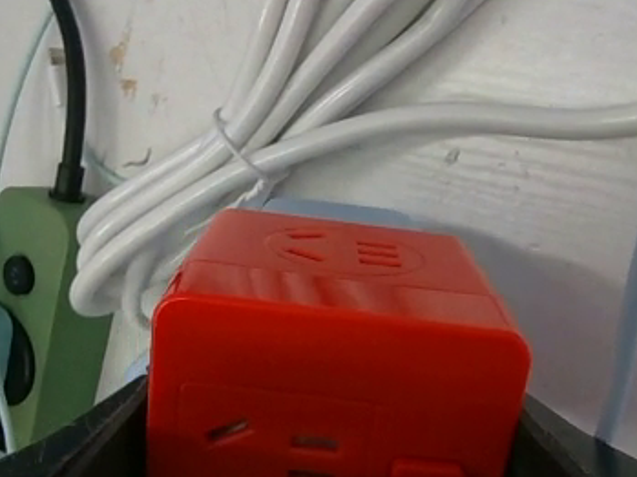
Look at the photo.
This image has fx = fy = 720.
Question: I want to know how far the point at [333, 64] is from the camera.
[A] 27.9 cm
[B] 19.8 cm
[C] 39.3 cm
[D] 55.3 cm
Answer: B

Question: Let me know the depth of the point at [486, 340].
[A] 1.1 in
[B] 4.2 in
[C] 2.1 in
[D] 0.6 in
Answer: B

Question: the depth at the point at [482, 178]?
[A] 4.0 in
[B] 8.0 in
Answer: B

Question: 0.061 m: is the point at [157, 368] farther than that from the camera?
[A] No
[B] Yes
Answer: B

